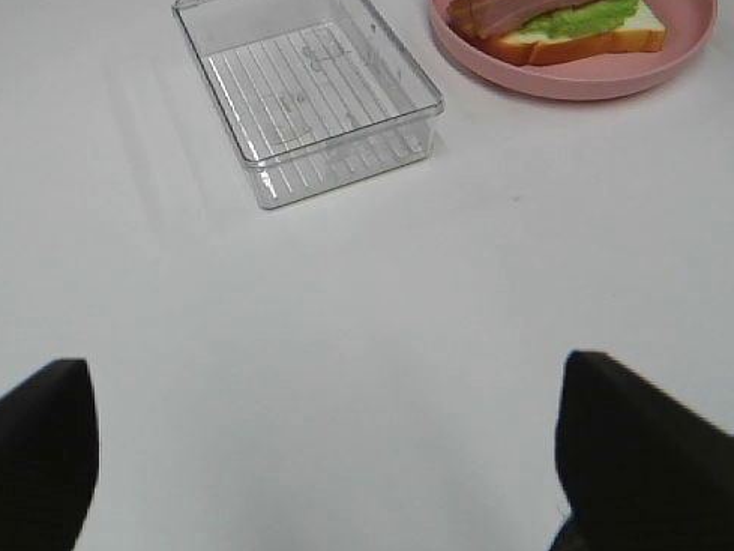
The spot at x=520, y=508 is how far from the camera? 0.361 m.
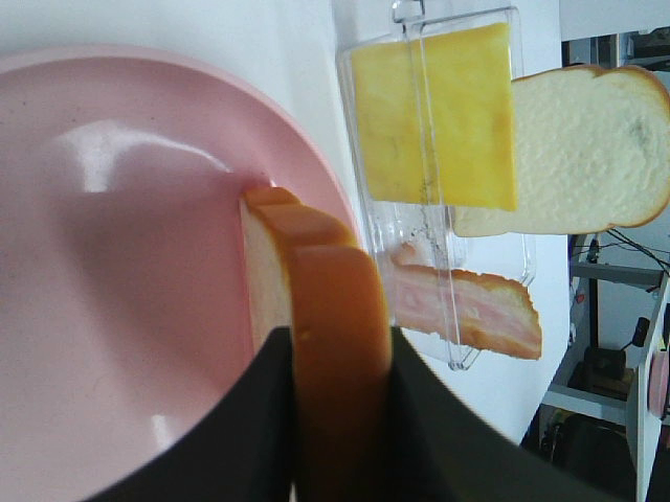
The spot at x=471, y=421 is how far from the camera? 0.079 m.
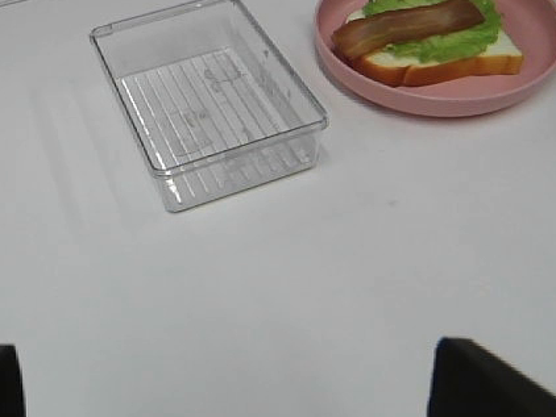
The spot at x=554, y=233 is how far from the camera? 0.462 m.
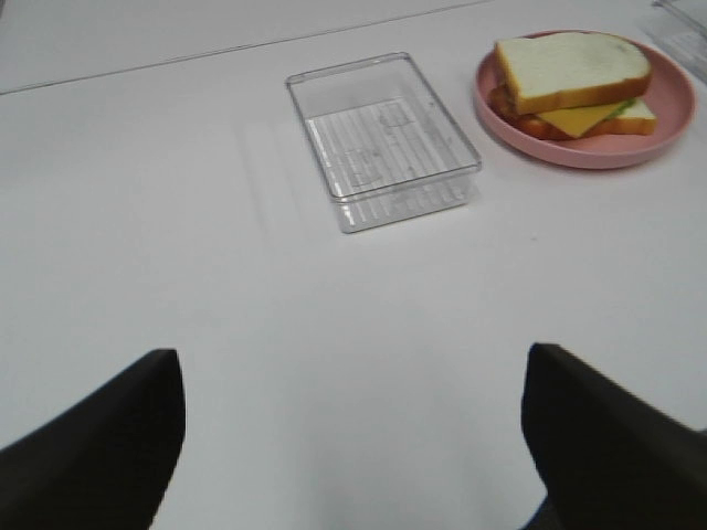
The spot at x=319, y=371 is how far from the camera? 0.392 m.
